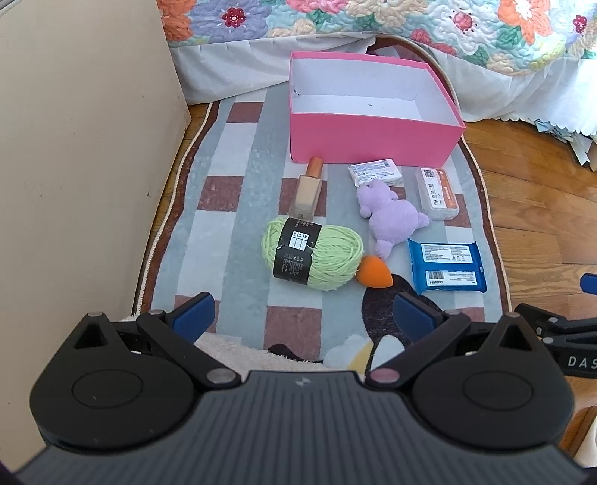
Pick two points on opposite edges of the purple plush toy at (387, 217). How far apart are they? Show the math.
True span ~ 10.3 cm
Edge pixels: (361, 185), (405, 239)
Apparent span = sqrt((405 - 361)**2 + (239 - 185)**2) = 70 px
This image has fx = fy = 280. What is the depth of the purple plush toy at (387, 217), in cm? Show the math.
Depth = focal length * true span / apparent span = 280 * 10.3 / 70 = 41.2 cm
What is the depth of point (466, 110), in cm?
52.8
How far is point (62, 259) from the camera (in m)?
0.207
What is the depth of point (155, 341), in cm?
7.4
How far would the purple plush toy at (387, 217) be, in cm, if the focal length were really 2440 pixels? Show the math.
Depth = focal length * true span / apparent span = 2440 * 10.3 / 70 = 359.0 cm
